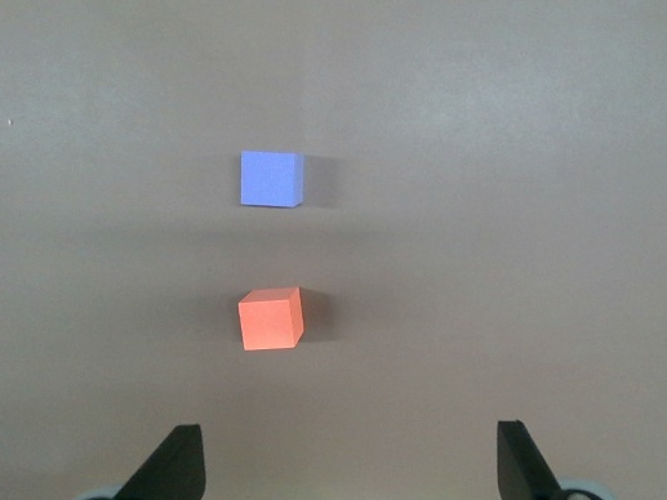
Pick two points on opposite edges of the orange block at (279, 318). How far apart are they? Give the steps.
True size ≈ 7.9 cm
Edge pixels: (240, 322), (304, 316)
Apparent size = √((304 − 240)² + (322 − 316)²) = 64 px
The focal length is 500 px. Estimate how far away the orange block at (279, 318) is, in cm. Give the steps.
Distance = focal length × true size / apparent size = 500 × 7.9 / 64 = 61.7 cm
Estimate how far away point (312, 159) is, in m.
0.612
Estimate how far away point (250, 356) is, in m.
0.669
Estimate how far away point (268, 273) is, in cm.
64.5
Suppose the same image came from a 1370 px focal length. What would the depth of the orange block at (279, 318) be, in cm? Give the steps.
Distance = focal length × true size / apparent size = 1370 × 7.9 / 64 = 169.1 cm
